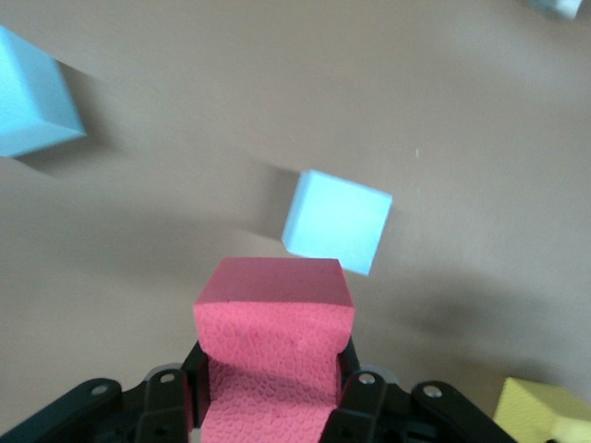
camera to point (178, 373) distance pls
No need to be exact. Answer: I'd estimate 12 centimetres.
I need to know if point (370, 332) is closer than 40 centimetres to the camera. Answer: yep
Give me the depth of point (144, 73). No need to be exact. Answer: 28 centimetres, roughly.
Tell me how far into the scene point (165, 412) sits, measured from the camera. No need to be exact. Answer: 9 centimetres.
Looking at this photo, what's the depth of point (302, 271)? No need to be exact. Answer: 15 centimetres, roughly.
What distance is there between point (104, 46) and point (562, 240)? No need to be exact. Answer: About 43 centimetres.
